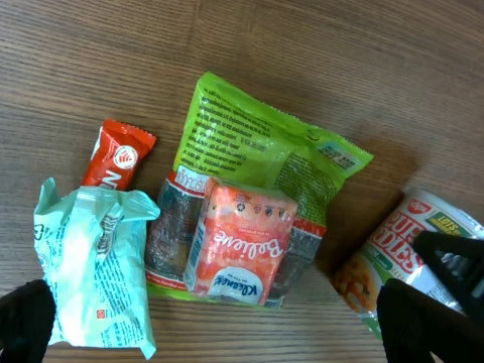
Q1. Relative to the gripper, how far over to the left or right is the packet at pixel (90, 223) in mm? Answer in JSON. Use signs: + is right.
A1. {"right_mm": -68}

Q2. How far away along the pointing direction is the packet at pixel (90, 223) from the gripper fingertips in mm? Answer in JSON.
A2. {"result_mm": 77}

